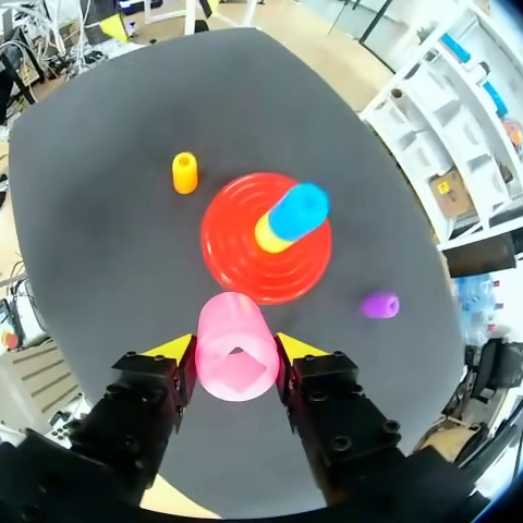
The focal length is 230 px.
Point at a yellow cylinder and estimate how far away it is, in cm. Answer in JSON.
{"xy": [184, 166], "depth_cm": 25.6}
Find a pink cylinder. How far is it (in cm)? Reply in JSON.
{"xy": [238, 364], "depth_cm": 8.3}
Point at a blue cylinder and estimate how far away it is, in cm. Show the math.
Position in the image: (301, 211)
Endpoints: (283, 196), (315, 228)
Apparent size = sqrt((315 - 283)**2 + (228 - 196)**2) = 45 px
True size ~ 3.8 cm
Distance from the camera = focal length * true size / apparent size = 230 * 3.8 / 45 = 19.4 cm
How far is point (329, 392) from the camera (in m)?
0.061
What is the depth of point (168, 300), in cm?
26.8
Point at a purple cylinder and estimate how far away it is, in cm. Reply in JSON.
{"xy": [380, 305], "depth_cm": 28.2}
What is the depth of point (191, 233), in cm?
28.7
